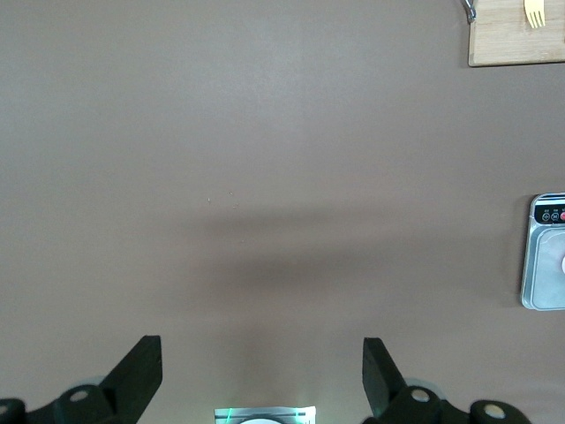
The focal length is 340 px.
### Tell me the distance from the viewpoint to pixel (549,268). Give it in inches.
21.7 inches

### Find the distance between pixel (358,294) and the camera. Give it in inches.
23.5 inches

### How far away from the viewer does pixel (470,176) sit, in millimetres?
551 millimetres

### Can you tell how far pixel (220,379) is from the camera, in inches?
25.1 inches

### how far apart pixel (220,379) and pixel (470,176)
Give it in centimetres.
56.9 centimetres

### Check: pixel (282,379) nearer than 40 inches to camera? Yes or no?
yes

